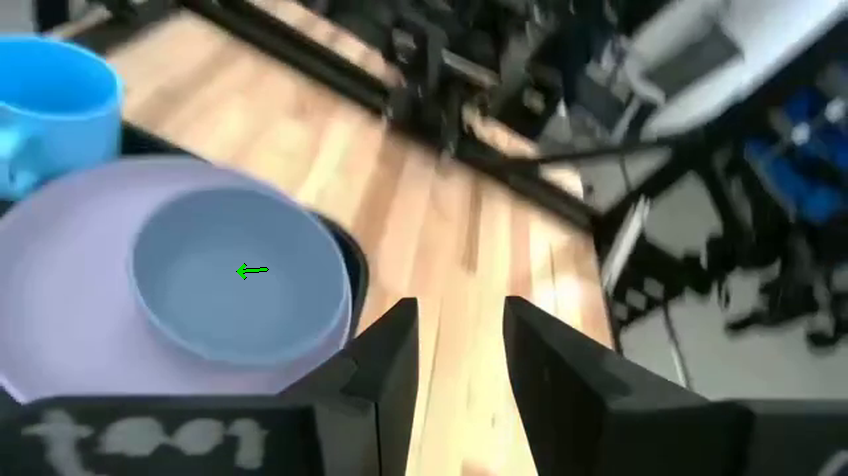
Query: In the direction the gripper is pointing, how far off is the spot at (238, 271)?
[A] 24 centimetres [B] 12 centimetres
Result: A
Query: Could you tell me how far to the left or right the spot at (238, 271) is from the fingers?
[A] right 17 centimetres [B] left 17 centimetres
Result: B
